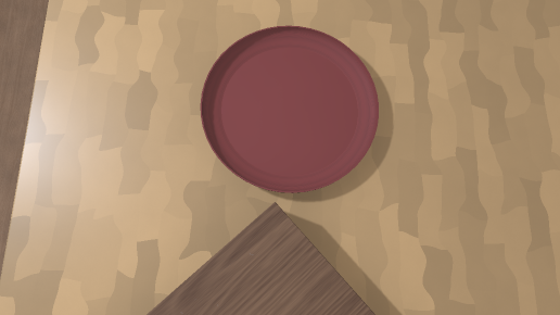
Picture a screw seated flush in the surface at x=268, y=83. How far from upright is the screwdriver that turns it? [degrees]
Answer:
0
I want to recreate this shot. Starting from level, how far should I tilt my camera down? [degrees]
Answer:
75
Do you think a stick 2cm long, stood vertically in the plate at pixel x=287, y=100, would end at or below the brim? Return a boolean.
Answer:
False
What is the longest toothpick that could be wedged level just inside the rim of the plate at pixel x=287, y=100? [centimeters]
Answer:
13
